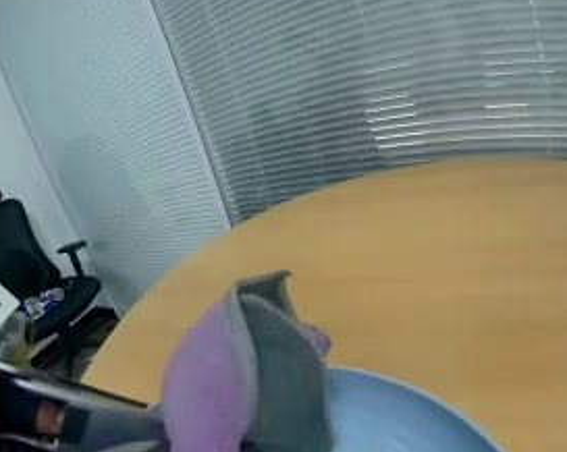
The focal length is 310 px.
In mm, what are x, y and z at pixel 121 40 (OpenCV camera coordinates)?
(-505, -656, 925)

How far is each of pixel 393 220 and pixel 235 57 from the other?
66.4 cm

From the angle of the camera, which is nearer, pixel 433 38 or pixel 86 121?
pixel 433 38

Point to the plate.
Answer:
(422, 426)

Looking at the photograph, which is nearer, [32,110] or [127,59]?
[127,59]

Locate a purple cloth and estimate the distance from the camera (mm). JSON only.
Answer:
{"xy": [204, 397], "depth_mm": 85}

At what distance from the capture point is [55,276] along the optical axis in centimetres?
148.1

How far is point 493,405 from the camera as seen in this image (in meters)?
0.164

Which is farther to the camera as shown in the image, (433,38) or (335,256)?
(433,38)

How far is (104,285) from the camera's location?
1704mm

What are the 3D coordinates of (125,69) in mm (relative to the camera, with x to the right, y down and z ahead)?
(-512, -568, 973)

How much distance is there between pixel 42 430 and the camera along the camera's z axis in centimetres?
10.1

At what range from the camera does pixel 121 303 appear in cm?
172.9

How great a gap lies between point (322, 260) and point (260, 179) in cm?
63.1

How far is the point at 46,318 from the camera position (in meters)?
1.081

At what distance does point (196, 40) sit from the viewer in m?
0.858

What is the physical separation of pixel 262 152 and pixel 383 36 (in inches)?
17.32

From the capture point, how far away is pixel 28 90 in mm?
1203

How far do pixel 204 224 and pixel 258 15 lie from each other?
2.291ft
